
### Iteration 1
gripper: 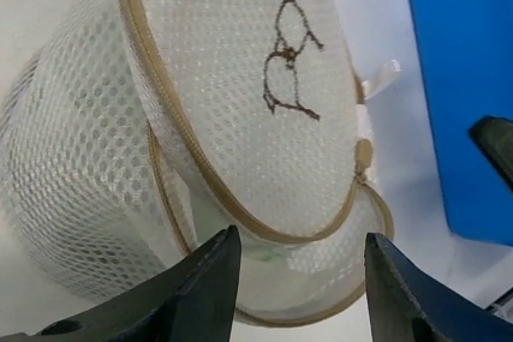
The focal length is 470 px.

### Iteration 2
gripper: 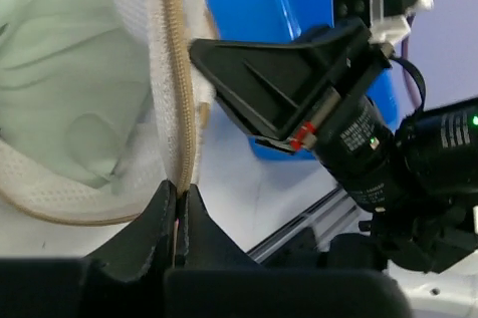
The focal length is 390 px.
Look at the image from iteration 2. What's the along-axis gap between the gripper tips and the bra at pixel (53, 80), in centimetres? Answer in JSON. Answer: {"value_cm": 15}
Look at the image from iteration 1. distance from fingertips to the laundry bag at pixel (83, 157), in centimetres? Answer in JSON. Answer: {"value_cm": 8}
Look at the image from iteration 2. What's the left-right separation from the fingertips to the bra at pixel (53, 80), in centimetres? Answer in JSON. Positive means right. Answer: {"right_cm": -11}
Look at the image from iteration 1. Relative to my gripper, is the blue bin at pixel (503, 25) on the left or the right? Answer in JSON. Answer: {"value": "right"}
